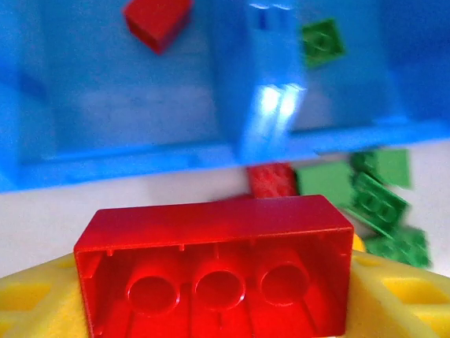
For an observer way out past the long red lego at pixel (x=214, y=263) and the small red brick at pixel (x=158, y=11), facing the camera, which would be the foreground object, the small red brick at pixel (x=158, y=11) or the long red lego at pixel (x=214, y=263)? The small red brick.
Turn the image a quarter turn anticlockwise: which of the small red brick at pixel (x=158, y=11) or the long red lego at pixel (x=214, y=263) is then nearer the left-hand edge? The small red brick.
